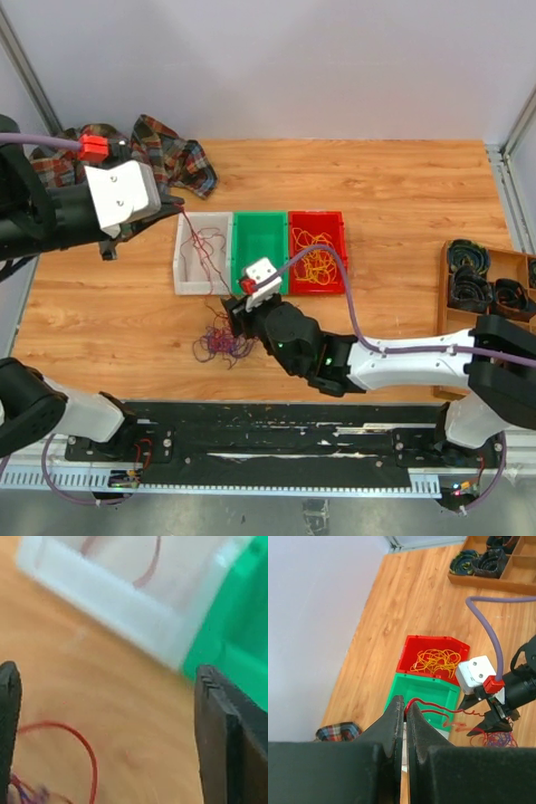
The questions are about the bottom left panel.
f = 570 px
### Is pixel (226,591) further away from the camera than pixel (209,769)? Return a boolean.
True

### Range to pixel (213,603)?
11.1 inches

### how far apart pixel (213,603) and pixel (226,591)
0.4 inches

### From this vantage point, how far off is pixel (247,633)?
13.5 inches

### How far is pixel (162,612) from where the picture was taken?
11.8 inches

